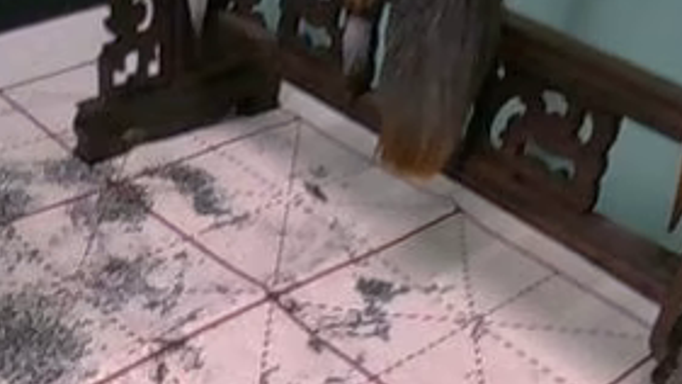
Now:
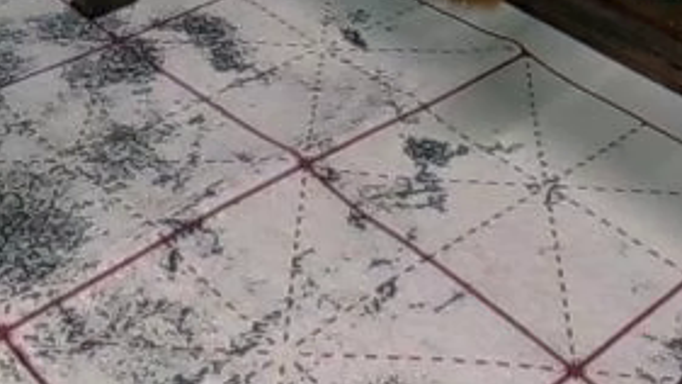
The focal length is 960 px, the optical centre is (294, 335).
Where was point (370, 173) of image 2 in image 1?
[327, 306]
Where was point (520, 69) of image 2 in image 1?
[454, 223]
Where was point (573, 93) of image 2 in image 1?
[498, 246]
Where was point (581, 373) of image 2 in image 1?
out of view
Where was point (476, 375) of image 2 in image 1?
out of view
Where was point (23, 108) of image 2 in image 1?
[31, 238]
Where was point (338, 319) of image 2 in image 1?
out of view
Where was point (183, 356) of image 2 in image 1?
out of view
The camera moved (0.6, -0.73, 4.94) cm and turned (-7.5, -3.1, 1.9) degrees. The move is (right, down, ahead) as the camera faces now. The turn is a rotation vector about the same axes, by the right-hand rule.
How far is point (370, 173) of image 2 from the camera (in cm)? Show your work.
Match in image 1: (327, 306)
Lens distortion: small
Without the rotation = (327, 306) rotated by (7.5, 3.1, -1.9) degrees = (377, 177)
Parallax in x = 377 - 370 = 7 px, too small to triangulate
Depth by eye ~ 28.7 cm
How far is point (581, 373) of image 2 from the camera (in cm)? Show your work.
Match in image 1: out of view, so can't triangulate
Depth by eye ~ 23.5 cm
